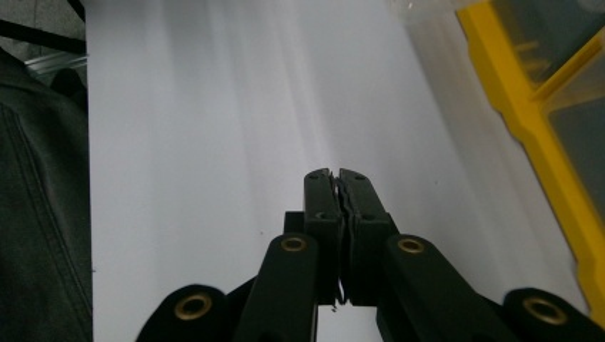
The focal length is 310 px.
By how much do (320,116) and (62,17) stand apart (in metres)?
1.421

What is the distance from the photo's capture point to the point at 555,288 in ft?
0.605

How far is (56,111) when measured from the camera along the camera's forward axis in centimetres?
30.3

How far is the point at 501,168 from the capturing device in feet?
0.693

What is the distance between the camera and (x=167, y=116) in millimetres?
266

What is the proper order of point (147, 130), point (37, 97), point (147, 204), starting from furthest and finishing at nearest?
point (37, 97)
point (147, 130)
point (147, 204)

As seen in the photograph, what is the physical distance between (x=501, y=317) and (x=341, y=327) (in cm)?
15.8

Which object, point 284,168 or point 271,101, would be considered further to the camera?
point 271,101

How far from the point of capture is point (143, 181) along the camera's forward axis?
0.248m

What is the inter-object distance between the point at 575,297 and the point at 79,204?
36.7 cm

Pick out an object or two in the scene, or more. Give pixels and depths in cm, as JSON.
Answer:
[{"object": "dark sleeve", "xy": [34, 214], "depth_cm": 25.7}]

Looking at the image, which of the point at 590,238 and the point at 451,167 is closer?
the point at 590,238

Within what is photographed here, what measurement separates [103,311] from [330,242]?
22.2 cm

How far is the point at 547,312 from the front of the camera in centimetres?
5.3

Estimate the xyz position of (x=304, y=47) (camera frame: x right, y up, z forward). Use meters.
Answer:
(0.002, 0.107, 0.268)

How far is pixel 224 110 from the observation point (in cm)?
25.9

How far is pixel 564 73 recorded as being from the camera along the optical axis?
0.168m

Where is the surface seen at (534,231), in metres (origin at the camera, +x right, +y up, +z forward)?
(0.148, -0.039, 0.196)
